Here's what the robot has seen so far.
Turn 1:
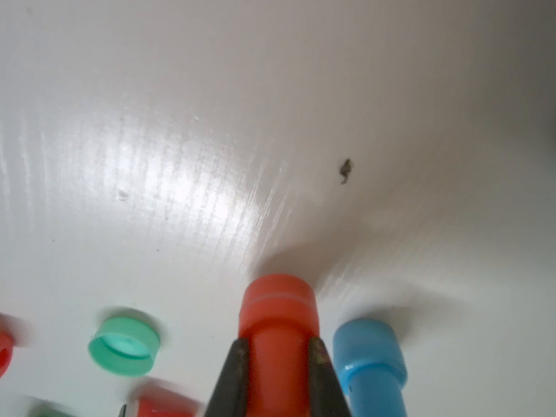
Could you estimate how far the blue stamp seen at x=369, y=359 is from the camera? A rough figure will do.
Around 11 cm.
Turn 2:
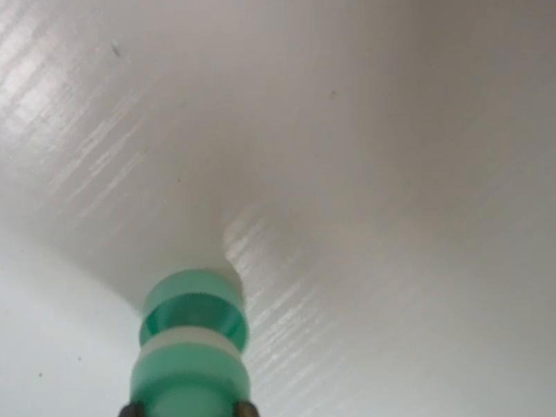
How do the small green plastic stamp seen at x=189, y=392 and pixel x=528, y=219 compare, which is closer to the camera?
The small green plastic stamp seen at x=189, y=392.
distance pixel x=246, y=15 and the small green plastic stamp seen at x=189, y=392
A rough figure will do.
Around 7 cm.
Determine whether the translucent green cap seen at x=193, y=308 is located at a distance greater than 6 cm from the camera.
Yep.
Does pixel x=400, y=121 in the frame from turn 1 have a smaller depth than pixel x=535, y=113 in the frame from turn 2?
Yep.
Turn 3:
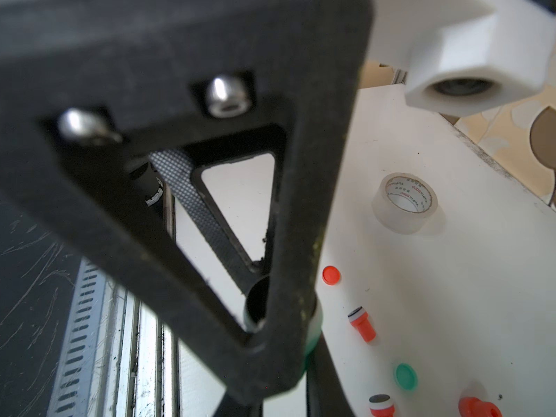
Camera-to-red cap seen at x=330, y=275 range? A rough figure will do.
Around 36 cm.
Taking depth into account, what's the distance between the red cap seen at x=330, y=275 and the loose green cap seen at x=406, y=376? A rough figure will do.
Around 14 cm.
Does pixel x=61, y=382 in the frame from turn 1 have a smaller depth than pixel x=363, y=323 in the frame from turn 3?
Yep.
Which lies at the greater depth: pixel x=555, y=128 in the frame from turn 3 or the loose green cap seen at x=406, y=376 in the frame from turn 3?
Pixel x=555, y=128 in the frame from turn 3.
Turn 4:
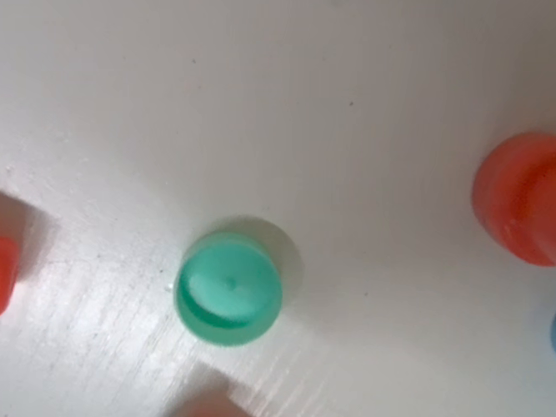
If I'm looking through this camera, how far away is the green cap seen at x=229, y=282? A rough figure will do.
Around 14 cm.
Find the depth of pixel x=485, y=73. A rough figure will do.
Around 14 cm.
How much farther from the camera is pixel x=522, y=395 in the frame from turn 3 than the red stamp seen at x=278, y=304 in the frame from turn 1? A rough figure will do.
18 cm.
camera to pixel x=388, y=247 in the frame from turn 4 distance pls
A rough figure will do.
Around 15 cm.
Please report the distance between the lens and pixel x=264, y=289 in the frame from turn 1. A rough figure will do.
Around 10 cm.
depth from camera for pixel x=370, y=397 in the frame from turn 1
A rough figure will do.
Around 11 cm.
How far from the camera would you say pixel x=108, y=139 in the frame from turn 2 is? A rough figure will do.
Around 9 cm.
